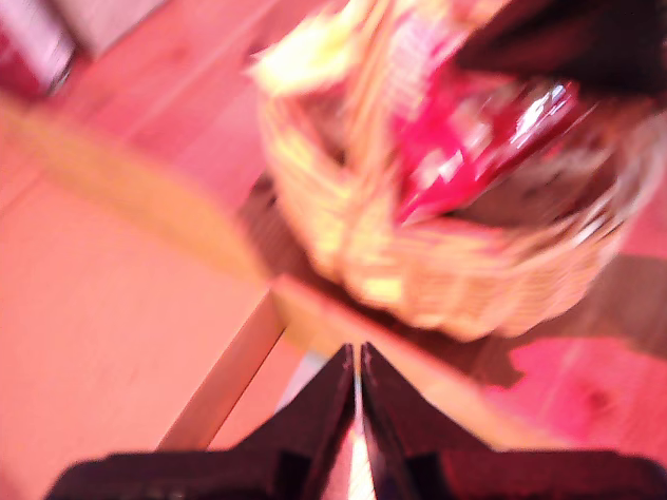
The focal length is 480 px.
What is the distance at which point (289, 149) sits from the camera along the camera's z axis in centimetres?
24.0

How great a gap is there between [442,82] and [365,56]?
0.132ft

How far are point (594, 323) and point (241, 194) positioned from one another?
0.269 meters

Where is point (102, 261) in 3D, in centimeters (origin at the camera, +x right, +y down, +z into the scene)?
(-13.7, 0.7, 28.7)

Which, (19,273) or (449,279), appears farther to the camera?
(19,273)

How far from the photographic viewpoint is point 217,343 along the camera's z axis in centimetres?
25.3

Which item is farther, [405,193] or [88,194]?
[88,194]

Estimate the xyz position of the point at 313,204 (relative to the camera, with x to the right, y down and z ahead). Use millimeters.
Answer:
(-10, -23, 238)

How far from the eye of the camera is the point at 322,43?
9.98 inches

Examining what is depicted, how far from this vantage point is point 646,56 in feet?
0.551

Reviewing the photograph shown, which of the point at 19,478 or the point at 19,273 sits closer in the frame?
the point at 19,478

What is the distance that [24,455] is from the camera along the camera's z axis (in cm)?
23.5

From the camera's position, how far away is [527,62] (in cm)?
19.5

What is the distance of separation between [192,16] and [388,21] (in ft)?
1.026

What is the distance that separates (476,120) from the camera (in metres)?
0.216

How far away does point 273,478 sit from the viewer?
0.177 feet

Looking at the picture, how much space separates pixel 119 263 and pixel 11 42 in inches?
9.27
